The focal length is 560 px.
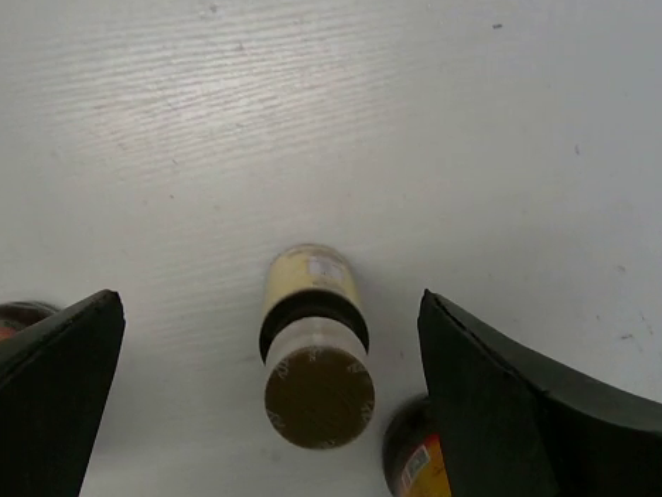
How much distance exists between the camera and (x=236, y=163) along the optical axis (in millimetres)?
277

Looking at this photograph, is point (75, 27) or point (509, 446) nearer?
point (509, 446)

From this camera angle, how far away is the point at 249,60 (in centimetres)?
27.1

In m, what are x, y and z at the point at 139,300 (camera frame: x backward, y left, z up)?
(-0.283, 0.100, -0.027)

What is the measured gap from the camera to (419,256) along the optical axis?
289mm

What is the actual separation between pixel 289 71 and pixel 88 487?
0.810 feet

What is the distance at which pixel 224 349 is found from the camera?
0.948 ft

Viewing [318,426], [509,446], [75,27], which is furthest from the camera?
[75,27]

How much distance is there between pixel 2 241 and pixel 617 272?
1.049 feet

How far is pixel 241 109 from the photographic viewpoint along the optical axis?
0.900ft

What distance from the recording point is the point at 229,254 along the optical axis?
0.928ft

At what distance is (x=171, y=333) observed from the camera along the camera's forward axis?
0.939 feet

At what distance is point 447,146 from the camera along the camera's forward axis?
28.3 cm

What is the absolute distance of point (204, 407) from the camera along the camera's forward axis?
29.2cm

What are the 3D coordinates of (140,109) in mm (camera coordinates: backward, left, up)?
(-271, 95, 70)

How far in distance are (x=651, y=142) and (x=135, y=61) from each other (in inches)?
10.36

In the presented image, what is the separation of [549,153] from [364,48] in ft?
0.353

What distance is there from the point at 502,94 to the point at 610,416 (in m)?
0.238

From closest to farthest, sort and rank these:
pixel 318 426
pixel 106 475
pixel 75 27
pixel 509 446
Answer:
pixel 509 446, pixel 318 426, pixel 75 27, pixel 106 475

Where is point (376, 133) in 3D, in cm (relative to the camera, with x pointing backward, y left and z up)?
(-28.0, -2.3, 5.8)

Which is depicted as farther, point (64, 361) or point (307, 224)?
point (307, 224)

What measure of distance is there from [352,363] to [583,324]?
0.627 ft

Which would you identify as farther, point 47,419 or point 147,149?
point 147,149
